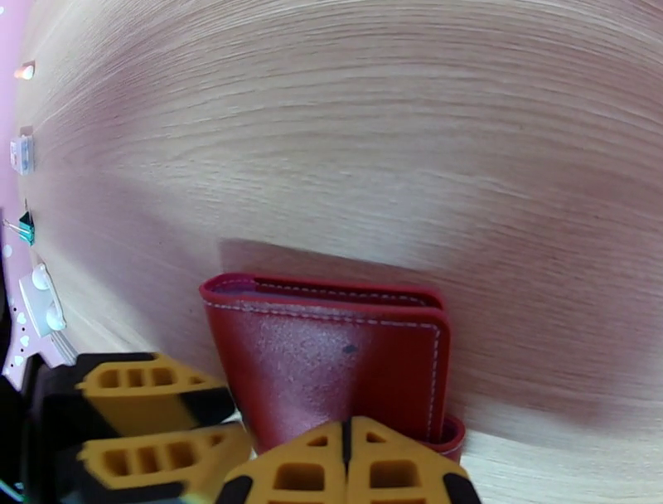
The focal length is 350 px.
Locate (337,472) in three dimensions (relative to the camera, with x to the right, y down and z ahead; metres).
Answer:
(-0.001, 0.045, 0.063)

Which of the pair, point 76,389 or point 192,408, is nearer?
point 76,389

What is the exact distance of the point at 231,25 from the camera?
8.2 cm

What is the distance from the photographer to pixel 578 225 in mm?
61

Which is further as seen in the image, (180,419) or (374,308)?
(180,419)

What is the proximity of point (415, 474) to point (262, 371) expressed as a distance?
5.4cm

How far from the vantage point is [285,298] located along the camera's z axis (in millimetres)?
90

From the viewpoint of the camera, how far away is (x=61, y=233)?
0.709 ft

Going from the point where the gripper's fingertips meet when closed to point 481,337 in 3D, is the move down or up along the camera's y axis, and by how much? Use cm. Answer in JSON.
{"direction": "up", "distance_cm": 3.0}

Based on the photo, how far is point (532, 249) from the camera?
0.222 ft

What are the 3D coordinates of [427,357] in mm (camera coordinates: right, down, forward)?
(20, 23, 78)

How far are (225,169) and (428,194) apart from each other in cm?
6.2

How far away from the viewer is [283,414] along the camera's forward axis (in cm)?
10.3

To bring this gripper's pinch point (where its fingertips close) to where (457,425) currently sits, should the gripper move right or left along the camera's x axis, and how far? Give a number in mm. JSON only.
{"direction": "right", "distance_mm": 30}

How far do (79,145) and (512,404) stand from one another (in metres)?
0.25

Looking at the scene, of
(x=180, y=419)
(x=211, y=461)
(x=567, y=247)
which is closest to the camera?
(x=567, y=247)

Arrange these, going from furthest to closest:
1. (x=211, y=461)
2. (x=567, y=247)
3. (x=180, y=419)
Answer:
(x=180, y=419)
(x=211, y=461)
(x=567, y=247)

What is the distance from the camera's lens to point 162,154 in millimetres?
114

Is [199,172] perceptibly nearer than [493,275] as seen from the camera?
No

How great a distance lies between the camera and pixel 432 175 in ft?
0.24

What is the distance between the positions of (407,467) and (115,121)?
0.17 metres

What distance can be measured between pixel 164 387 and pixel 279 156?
9.3cm

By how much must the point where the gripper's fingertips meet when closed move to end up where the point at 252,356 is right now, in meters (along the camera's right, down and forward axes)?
(-0.029, -0.021, 0.008)

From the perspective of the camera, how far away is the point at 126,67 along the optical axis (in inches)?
4.38

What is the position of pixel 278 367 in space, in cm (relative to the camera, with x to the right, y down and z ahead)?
(-1.8, 3.1, 9.6)

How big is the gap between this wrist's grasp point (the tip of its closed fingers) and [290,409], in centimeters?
2.2

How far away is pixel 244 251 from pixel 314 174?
0.121 ft
